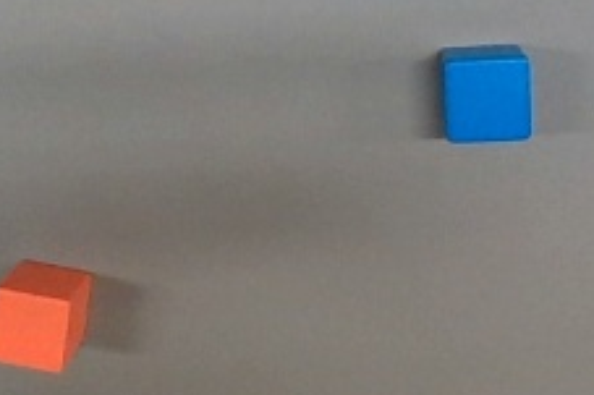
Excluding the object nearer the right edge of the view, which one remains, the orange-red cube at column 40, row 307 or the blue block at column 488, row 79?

The orange-red cube.

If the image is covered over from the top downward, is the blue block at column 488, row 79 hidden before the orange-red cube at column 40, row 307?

Yes.

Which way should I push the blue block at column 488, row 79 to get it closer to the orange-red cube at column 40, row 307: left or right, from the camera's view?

Left.

